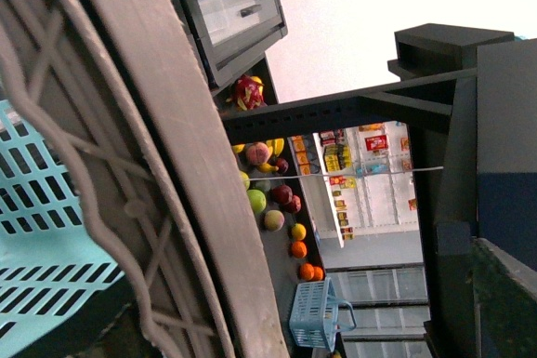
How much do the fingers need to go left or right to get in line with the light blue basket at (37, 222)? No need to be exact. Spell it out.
nine inches left
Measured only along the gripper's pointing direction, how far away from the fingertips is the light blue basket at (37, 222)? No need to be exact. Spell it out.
six inches
